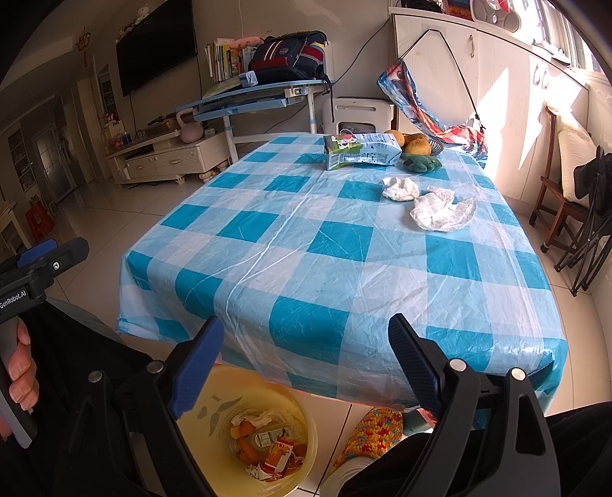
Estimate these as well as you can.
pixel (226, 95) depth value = 86.5 centimetres
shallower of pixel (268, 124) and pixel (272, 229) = Pixel (272, 229)
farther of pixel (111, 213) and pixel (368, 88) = Pixel (111, 213)
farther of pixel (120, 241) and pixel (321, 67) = Pixel (120, 241)
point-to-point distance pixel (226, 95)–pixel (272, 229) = 100.8 centimetres
